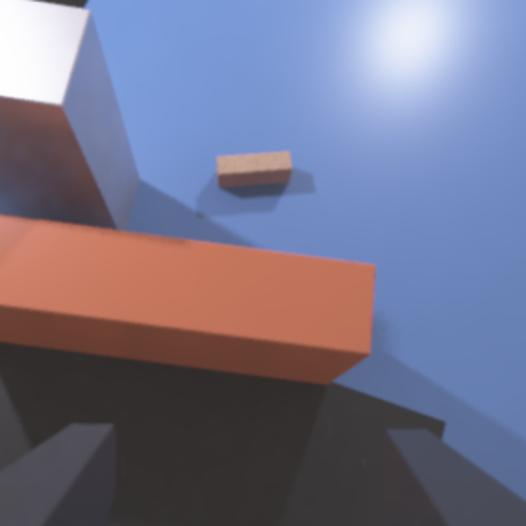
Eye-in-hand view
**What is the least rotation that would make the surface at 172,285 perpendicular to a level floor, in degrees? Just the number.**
90

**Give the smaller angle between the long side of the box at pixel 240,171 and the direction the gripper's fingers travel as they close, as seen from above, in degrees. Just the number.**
7

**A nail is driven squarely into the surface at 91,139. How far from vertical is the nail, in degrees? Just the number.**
90

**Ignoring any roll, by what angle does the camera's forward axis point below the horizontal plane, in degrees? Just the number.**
73

